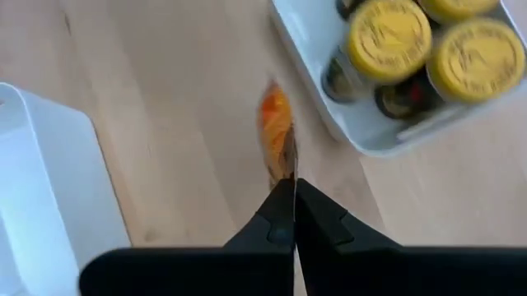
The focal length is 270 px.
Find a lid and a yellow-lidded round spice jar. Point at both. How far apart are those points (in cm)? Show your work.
Lid: pixel (390, 31), depth ≈ 15.7 cm
Yellow-lidded round spice jar: pixel (449, 11), depth ≈ 16.0 cm
Difference in the image plane ≈ 3.9 cm
Depth difference = 16.0 - 15.7 = 0.3 cm
Distance = sqrt(difference in the image plane^2 + depth difference^2) = sqrt(3.9^2 + 0.3^2) = 3.9 cm
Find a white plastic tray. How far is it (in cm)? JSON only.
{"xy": [310, 24], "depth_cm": 26.9}
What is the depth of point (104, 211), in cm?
25.3
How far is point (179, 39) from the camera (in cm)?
27.9
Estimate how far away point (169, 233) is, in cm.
27.6
